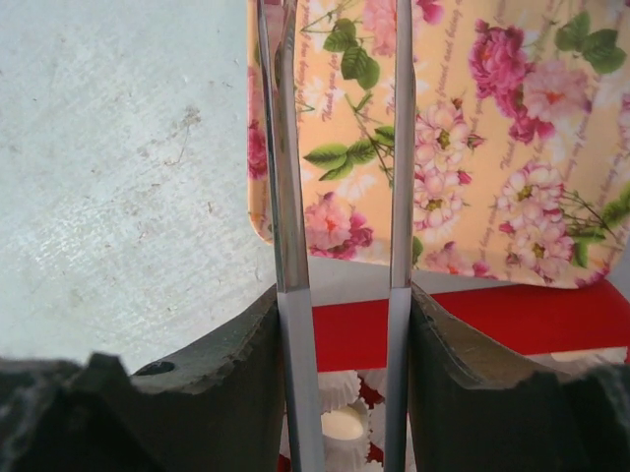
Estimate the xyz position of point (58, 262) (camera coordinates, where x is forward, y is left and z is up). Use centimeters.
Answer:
(31.7, 18.4, -1.9)

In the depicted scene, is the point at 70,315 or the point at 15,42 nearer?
the point at 15,42

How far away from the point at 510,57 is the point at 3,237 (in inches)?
13.85

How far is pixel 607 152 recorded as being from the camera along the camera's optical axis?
21.7 cm

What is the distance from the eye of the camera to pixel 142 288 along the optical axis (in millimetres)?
313

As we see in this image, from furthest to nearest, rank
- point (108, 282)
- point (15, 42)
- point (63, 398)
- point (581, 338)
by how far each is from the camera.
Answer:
1. point (108, 282)
2. point (15, 42)
3. point (581, 338)
4. point (63, 398)

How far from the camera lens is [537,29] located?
200 mm

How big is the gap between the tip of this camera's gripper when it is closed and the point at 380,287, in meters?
0.13

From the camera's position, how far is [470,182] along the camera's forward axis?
236 mm

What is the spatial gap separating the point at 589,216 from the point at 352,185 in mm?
137

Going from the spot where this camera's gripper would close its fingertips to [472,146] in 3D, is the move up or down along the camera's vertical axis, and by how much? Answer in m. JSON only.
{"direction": "up", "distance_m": 0.068}

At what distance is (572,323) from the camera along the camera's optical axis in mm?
215

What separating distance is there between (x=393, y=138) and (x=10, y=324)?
332 millimetres

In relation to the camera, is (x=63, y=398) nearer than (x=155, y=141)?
Yes

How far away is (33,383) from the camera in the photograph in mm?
36

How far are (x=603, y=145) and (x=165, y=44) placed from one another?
0.810ft

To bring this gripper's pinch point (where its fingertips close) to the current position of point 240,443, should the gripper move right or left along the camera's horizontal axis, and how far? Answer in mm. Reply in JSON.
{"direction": "left", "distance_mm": 24}

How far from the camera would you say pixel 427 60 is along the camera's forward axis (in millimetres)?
215

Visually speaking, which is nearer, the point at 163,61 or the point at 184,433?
the point at 184,433

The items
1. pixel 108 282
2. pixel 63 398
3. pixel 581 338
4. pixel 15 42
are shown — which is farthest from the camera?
pixel 108 282

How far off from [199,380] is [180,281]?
0.25 meters

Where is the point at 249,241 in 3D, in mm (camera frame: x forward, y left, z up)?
(282, 42, -4)

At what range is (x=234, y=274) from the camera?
294 millimetres

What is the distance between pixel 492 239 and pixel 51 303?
1.056ft

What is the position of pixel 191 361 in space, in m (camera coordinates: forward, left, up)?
(0.081, 0.023, -0.023)

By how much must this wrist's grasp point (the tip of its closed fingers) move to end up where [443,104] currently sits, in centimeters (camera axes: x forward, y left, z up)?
(7.3, -5.8, 8.9)

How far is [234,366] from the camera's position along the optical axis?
0.08 meters
